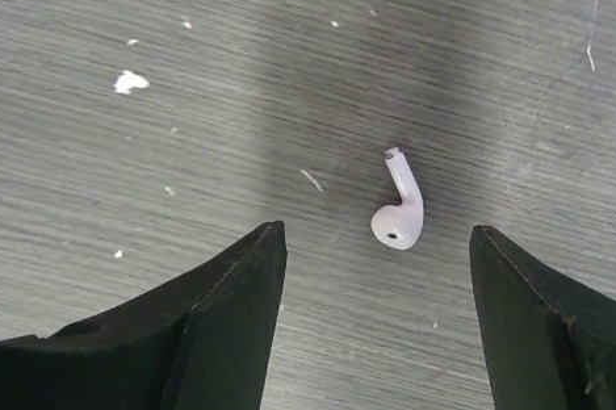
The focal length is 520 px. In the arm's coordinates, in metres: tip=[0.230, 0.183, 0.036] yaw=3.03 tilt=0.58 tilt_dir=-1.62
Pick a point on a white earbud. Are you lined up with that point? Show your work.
White earbud: pixel (396, 224)
Going straight down, the gripper lands at: (379, 213)
Error right in the picture ≈ 0.005 m
Error up in the picture ≈ -0.002 m
Picture right, in the arm's axes = (cos(yaw), sin(yaw)) = (cos(3.03), sin(3.03)) = (-0.994, 0.111)
Picture up, in the arm's axes = (-sin(yaw), cos(yaw)) = (-0.111, -0.994)
Move = error right × picture right + error up × picture up = 0.005 × (-0.994, 0.111) + (-0.002) × (-0.111, -0.994) = (-0.005, 0.003) m
Target = tip + move = (0.230, 0.183) + (-0.005, 0.003) = (0.225, 0.186) m
Distance to move = √((-0.005)² + 0.003²) = 0.006 m
Lined up (within 0.02 m)? 0.006 < 0.02, so yes
